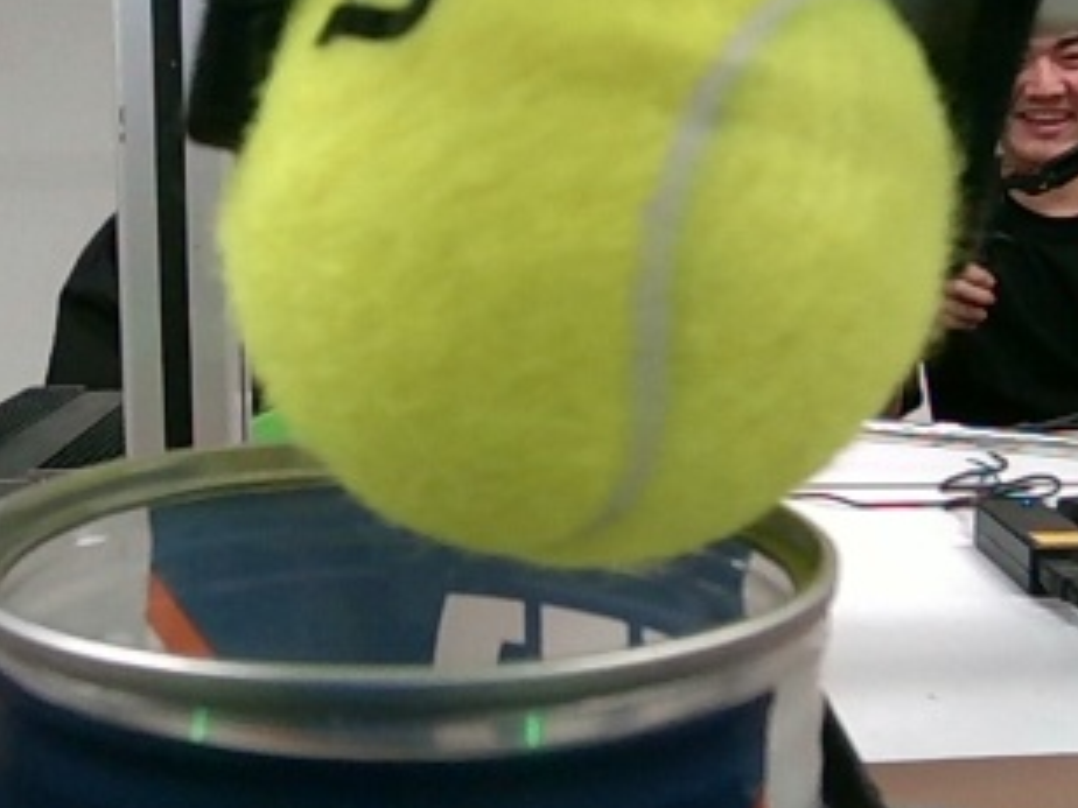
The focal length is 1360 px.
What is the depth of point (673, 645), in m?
0.093
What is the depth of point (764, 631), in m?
0.099
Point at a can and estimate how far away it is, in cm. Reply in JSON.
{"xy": [351, 802], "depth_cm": 8.5}
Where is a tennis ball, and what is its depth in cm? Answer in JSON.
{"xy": [586, 229], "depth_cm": 9.9}
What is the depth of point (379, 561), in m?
0.148
